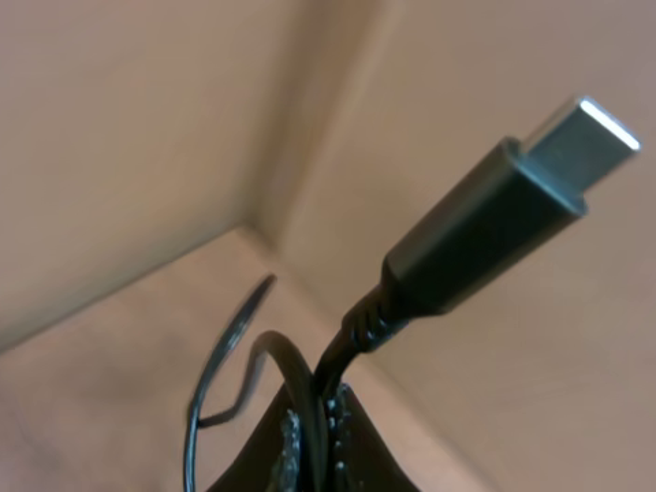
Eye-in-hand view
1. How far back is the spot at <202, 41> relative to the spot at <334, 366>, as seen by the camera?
Approximately 20.5 cm.
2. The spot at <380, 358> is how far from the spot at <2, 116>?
Approximately 35.3 cm.
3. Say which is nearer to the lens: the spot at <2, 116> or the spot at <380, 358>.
The spot at <2, 116>.
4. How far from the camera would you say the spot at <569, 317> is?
Approximately 29.1 cm.
